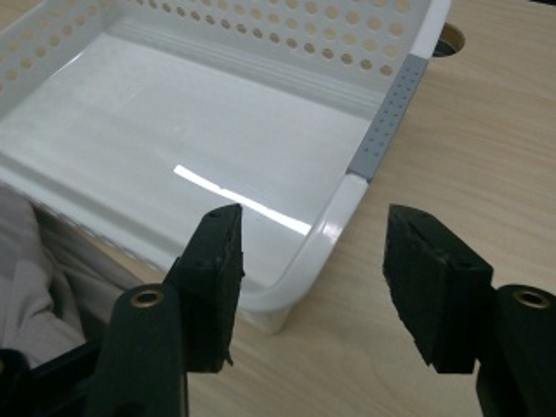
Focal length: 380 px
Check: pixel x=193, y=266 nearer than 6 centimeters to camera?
No.
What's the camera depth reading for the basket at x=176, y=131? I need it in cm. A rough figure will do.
28
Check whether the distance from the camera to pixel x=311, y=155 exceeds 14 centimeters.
Yes.
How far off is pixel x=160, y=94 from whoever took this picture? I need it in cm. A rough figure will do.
30
